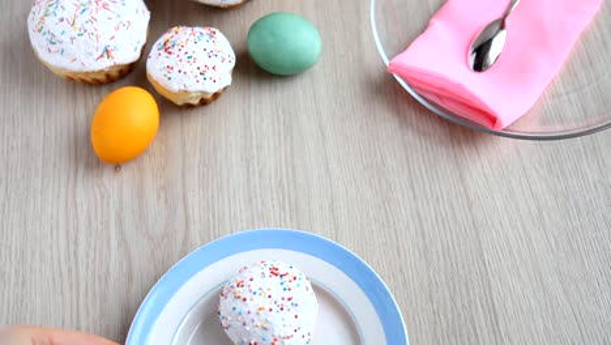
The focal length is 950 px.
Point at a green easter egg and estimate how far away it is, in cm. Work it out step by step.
Position in the image: (283, 43)
Opposite edges: (247, 38), (321, 50)
Size in the image = √((321 − 247)² + (50 − 38)²) = 75 px
Actual size ≈ 5.5 cm
Distance from the camera = focal length × actual size ÷ size in the image = 950 × 5.5 ÷ 75 = 69.7 cm
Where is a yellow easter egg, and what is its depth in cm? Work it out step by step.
Position in the image: (124, 124)
Opposite edges: (103, 160), (145, 90)
Size in the image = √((145 − 103)² + (160 − 90)²) = 82 px
Actual size ≈ 5.6 cm
Distance from the camera = focal length × actual size ÷ size in the image = 950 × 5.6 ÷ 82 = 64.9 cm
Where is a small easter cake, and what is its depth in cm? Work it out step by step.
Position in the image: (191, 64)
Opposite edges: (146, 75), (234, 55)
Size in the image = √((234 − 146)² + (75 − 55)²) = 90 px
Actual size ≈ 6.4 cm
Distance from the camera = focal length × actual size ÷ size in the image = 950 × 6.4 ÷ 90 = 67.6 cm
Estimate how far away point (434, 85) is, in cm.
68.1
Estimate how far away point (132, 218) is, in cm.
66.2
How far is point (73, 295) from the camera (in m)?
0.637
